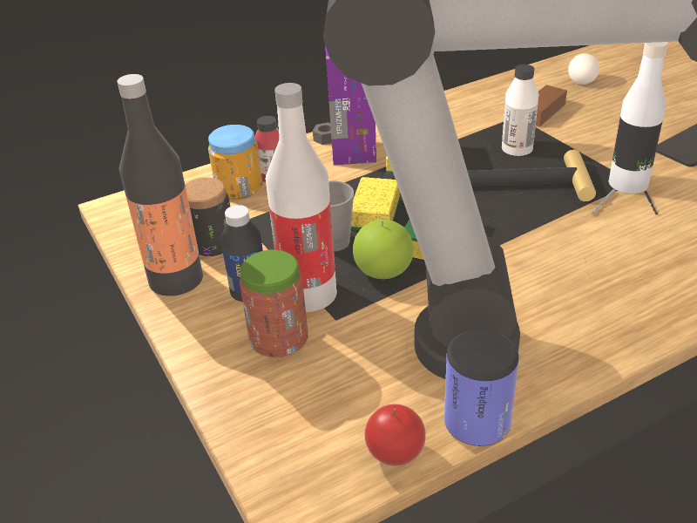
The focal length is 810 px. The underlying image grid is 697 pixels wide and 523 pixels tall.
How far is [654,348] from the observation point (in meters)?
0.981

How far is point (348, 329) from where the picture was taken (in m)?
1.031

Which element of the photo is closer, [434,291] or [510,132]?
[434,291]

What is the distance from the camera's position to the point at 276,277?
36.70 inches

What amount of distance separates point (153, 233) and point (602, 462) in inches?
51.68

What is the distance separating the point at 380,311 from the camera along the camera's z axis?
1056 mm

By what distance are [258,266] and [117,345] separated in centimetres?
146.7

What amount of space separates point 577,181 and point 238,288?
1.795 feet

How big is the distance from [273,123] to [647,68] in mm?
557

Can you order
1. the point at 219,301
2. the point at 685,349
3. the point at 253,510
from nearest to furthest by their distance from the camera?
the point at 253,510
the point at 685,349
the point at 219,301

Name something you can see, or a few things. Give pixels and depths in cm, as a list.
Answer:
- sponge (375, 201): 119.1 cm
- hammer (537, 176): 125.6 cm
- block (549, 103): 142.4 cm
- box (349, 119): 129.8 cm

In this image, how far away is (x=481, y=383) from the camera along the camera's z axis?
0.811 meters

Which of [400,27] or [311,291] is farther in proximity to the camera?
[311,291]

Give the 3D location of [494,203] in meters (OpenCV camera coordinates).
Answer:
(0.224, -0.089, 1.237)

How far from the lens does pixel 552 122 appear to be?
142.9cm

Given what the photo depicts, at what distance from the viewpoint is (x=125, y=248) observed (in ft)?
3.907

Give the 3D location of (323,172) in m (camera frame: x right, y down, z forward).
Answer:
(-0.030, -0.107, 0.963)

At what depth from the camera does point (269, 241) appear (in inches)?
46.70
